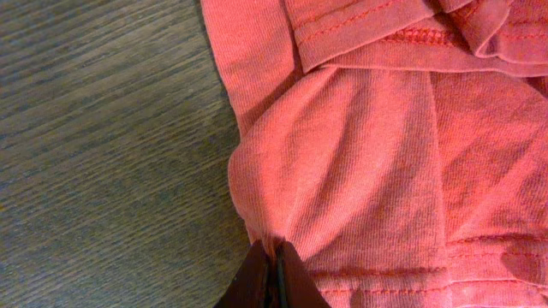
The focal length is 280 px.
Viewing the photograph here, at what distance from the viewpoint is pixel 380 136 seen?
3.84 inches

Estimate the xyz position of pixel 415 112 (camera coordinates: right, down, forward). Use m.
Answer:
(0.052, -0.015, 0.099)

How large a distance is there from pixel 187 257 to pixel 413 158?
0.289ft

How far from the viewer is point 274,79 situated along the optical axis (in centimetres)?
9.9

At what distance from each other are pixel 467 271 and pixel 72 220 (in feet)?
0.47

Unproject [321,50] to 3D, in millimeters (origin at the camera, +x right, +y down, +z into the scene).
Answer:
(17, -35, 94)

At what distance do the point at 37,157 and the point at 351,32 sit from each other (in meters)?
0.11

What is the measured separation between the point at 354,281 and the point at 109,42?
12.1 centimetres

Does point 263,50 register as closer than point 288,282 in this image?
No

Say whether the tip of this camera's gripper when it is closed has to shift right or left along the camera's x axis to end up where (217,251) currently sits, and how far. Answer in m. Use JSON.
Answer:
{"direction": "left", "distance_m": 0.020}

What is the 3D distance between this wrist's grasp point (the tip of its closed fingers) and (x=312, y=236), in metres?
0.02

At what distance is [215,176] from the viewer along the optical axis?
102mm

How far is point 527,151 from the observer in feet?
0.33

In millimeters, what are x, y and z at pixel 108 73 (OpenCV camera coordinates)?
(-58, -28, 97)

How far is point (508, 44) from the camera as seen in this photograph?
0.319 feet

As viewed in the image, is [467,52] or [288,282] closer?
[288,282]

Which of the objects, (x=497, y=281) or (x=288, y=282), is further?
(x=497, y=281)

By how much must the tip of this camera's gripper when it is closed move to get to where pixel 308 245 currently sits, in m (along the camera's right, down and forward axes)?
(0.013, -0.003, 0.002)

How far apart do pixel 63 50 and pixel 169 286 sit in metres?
0.09

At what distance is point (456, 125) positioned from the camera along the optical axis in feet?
0.33

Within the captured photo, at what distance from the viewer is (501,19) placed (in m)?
0.09

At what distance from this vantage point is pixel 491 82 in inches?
3.96

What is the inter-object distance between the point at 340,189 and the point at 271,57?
0.172ft

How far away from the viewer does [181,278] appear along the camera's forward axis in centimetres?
9.8
